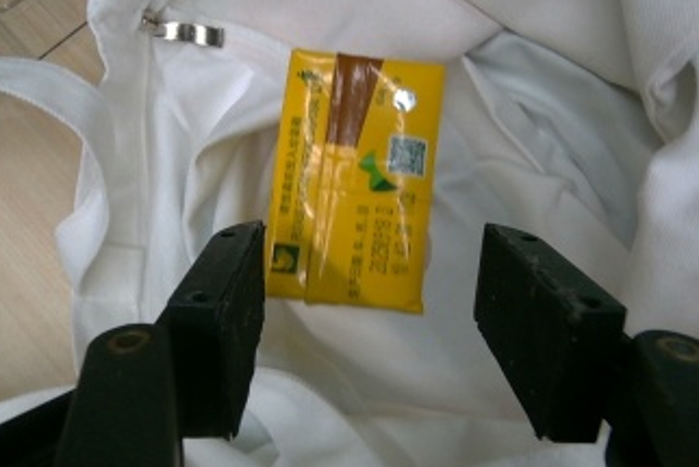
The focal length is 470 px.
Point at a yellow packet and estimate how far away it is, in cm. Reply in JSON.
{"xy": [359, 179], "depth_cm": 11.4}
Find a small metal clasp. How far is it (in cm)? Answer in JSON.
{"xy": [181, 31], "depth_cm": 21.0}
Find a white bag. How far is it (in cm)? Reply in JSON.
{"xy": [569, 124], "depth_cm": 21.5}
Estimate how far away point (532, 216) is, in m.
0.21
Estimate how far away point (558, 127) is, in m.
0.22
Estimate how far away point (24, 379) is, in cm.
20.4
